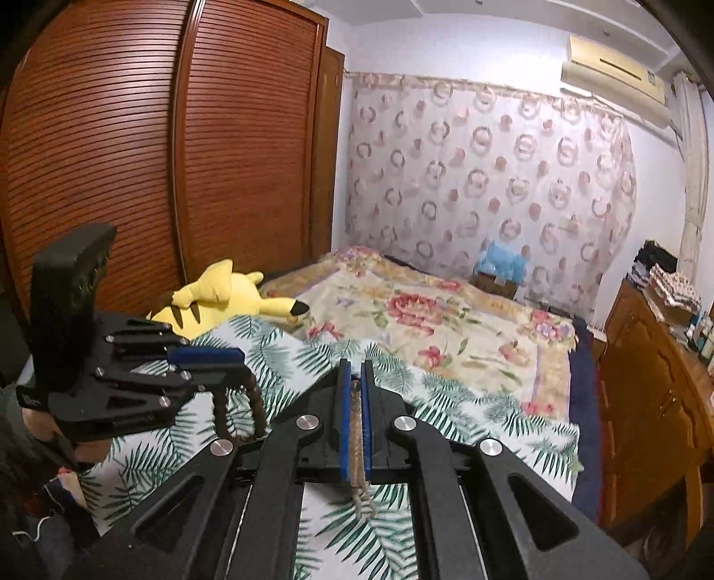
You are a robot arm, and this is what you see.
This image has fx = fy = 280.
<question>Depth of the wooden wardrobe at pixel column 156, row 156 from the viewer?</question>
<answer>Around 66.0 centimetres.</answer>
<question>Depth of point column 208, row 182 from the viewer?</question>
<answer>Around 85.8 centimetres.</answer>
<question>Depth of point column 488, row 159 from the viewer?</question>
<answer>Around 159.1 centimetres.</answer>
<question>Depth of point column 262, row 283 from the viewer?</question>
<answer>Around 111.6 centimetres.</answer>
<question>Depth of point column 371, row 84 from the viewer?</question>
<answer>Around 175.6 centimetres.</answer>
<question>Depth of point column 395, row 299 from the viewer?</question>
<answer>Around 125.1 centimetres.</answer>
